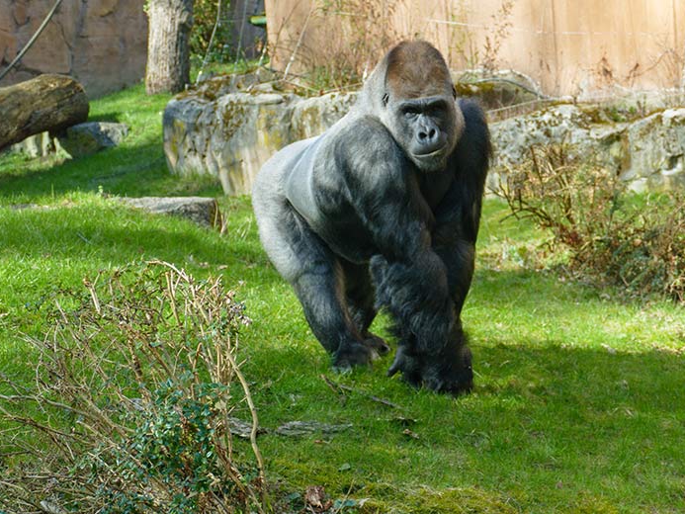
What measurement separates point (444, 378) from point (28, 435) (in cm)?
220

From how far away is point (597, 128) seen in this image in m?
16.7

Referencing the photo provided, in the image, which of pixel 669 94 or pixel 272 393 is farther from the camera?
pixel 669 94

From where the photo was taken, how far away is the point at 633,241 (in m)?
12.9

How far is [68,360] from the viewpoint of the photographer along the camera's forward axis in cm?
742

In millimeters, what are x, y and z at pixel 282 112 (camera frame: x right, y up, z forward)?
(-609, 1464, 18955)

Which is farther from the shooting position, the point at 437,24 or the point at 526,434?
the point at 437,24

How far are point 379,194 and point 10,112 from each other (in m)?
14.2

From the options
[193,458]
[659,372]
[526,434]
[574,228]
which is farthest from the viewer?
[574,228]

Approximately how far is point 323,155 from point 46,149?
16.9 meters

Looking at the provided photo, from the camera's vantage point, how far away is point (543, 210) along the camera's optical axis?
46.5ft

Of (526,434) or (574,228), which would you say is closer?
(526,434)

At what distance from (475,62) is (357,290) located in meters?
11.0

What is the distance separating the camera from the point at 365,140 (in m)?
8.09

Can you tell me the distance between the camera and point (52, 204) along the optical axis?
49.5 ft

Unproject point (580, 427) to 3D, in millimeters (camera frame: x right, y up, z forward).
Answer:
(1028, -736, 8091)

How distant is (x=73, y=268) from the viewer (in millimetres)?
11285

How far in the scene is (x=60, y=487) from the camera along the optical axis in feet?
18.1

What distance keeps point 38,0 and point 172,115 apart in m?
9.56

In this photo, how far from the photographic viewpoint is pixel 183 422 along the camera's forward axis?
16.7 ft

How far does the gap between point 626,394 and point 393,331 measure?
1.24 meters

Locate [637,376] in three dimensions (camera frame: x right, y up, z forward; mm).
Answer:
(1498, -606, 9536)

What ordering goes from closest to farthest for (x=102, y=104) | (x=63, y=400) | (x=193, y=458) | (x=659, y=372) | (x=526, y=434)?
1. (x=193, y=458)
2. (x=63, y=400)
3. (x=526, y=434)
4. (x=659, y=372)
5. (x=102, y=104)
